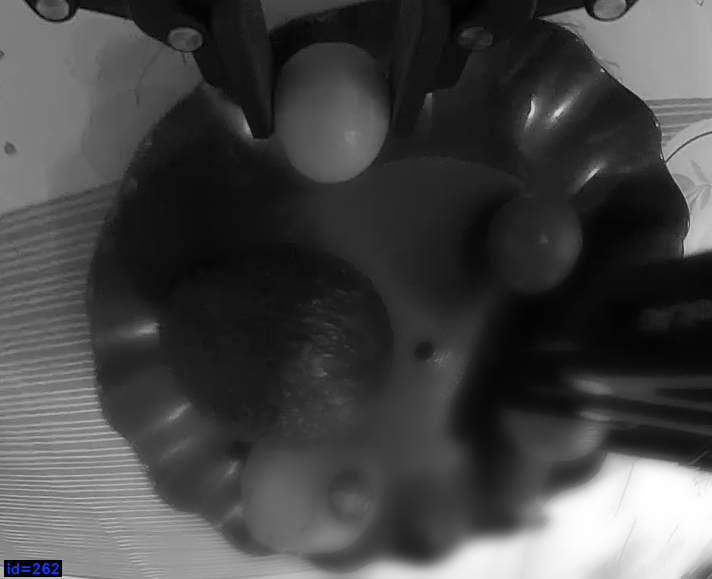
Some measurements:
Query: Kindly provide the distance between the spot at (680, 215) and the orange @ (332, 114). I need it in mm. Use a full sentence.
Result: The actual distance between the spot at (680, 215) and the orange @ (332, 114) is close to 145mm.
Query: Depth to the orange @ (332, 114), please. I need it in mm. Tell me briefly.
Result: In camera coordinates, the orange @ (332, 114) has a depth of 100mm.
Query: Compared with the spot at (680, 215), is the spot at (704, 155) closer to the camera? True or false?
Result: false
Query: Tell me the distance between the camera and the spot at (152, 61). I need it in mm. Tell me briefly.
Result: The camera is separated from the spot at (152, 61) by 122mm.
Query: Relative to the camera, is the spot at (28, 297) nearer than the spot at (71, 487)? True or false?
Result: true
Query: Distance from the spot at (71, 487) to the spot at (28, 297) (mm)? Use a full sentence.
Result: The distance separating the spot at (28, 297) and the spot at (71, 487) is roughly 106mm.
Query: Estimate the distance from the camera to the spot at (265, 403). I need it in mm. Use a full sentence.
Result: Looking through the camera, the spot at (265, 403) is about 107mm away.
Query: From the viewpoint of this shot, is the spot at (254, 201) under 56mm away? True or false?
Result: false
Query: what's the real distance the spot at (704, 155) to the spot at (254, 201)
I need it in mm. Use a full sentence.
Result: A string stretched from the spot at (704, 155) to the spot at (254, 201) would measure 217mm.
